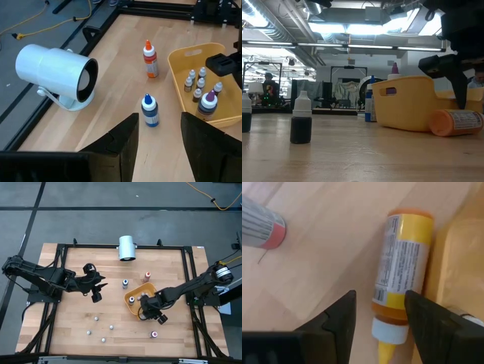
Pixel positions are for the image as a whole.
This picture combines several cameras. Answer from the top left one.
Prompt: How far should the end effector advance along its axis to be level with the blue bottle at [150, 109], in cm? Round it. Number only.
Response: 20

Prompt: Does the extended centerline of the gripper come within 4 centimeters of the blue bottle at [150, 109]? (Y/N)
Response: N

